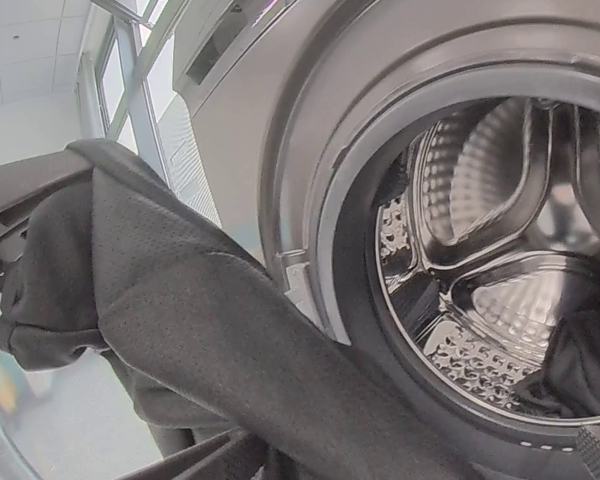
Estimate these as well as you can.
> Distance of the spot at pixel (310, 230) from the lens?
~279 millimetres
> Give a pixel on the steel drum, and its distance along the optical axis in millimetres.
(555, 244), 350 millimetres
